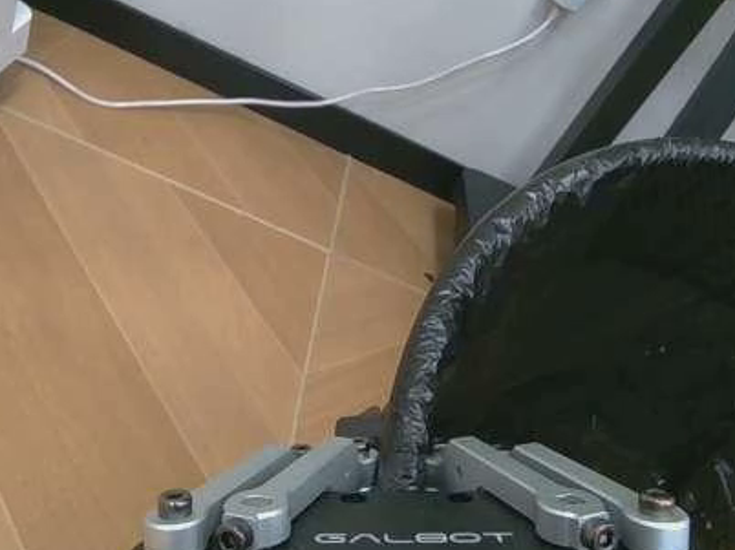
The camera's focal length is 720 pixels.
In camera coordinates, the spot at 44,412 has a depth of 21.1 inches.
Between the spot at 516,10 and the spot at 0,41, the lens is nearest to the spot at 0,41.
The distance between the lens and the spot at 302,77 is 37.9 inches.
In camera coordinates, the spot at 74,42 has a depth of 35.9 inches.
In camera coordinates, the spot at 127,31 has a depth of 36.9 inches.
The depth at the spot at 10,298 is 23.4 inches.
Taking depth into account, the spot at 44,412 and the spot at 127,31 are 23.1 inches apart.
